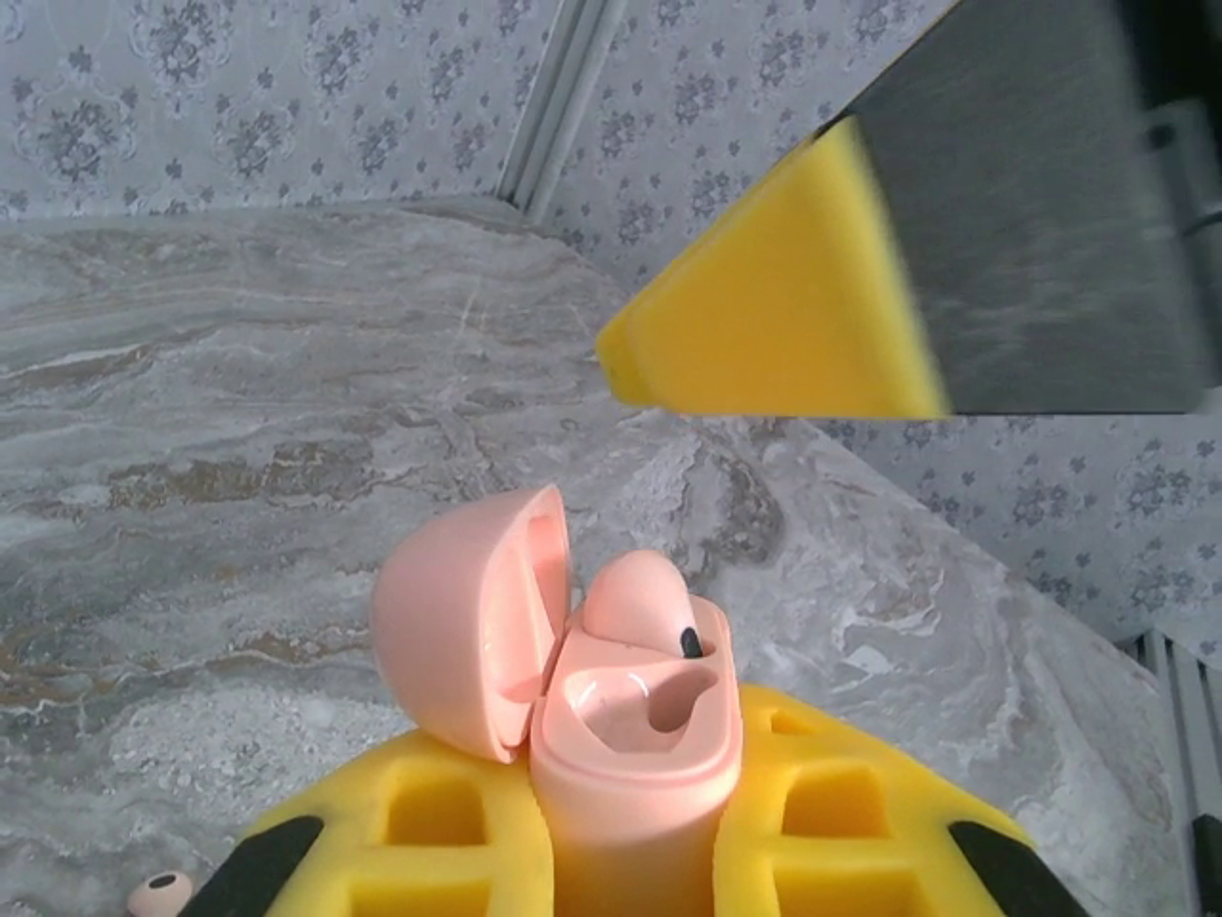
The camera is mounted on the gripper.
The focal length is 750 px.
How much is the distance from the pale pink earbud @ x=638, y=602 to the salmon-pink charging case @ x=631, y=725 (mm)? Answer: 15 mm.
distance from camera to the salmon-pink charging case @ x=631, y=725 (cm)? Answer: 7.8 cm.
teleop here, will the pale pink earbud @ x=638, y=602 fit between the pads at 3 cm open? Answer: Yep.
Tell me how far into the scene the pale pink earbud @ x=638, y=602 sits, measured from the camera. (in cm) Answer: 8.7 cm.
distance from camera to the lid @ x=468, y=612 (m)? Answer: 0.064 m.
